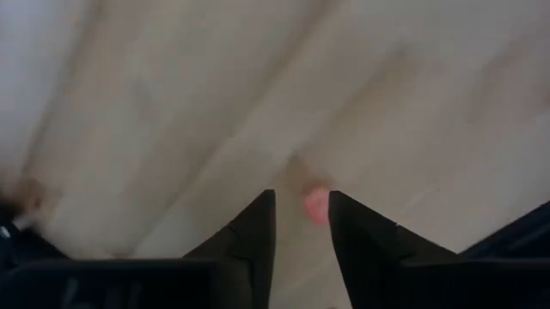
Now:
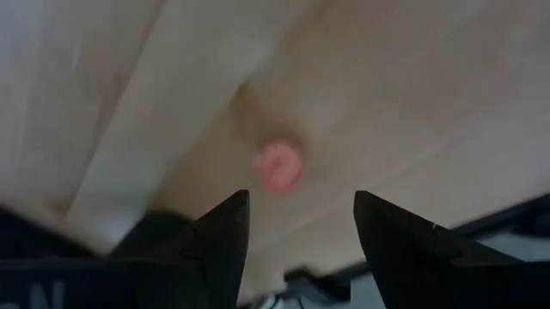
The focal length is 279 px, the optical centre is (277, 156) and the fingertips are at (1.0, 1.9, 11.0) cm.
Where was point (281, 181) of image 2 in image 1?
[321, 215]
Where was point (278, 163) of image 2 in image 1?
[319, 203]
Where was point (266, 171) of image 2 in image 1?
[311, 208]
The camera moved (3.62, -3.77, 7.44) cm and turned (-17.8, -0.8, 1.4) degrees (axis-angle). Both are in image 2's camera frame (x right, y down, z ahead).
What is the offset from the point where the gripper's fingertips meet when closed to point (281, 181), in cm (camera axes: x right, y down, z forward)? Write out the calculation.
Match in image 1: (321, 215)
Lens distortion: small
Corrected for the turn = (321, 215) rotated by (17.8, 0.8, -1.4) degrees = (325, 126)
Parallax in y = 126 - 181 = -55 px
Pixels from centre = 126 - 156 = -30 px
Depth = (focal length * move down - pixels from centre * move ahead) / parallax = (279 * (-3.77) - (-30) * 7.44) / (-55) = (-1051.83 - (-223.2)) / (-55) = -828.63 / (-55) = 15.1 cm
Right of the camera = (x - centre x) * depth / focal length = (281 - 277) * 15.1 / 279 = 0.2 cm
Down from the camera = (y - centre y) * depth / focal length = (181 - 156) * 15.1 / 279 = 1.4 cm
Offset = (right, down, depth) - fingertips = (0.2, 1.4, 15.1) - (1.0, 1.9, 11.0) = (-0.8, -0.5, 4.1) cm
Would closing now pinch that exact spot? no
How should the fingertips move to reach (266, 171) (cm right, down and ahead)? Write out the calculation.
Match in image 1: (311, 208)
Lens distortion: small
Corrected for the turn = (311, 208) rotated by (17.8, 0.8, -1.4) degrees = (315, 120)
Parallax in y = 120 - 171 = -51 px
Pixels from centre = 120 - 156 = -36 px
Depth = (focal length * move down - pixels from centre * move ahead) / parallax = (279 * (-3.77) - (-36) * 7.44) / (-51) = (-1051.83 - (-267.84)) / (-51) = -783.99 / (-51) = 15.4 cm
Right of the camera = (x - centre x) * depth / focal length = (266 - 277) * 15.4 / 279 = -0.6 cm
Down from the camera = (y - centre y) * depth / focal length = (171 - 156) * 15.4 / 279 = 0.8 cm
Offset = (right, down, depth) - fingertips = (-0.6, 0.8, 15.4) - (1.0, 1.9, 11.0) = (-1.6, -1.1, 4.4) cm
Would closing now pinch that exact spot? no
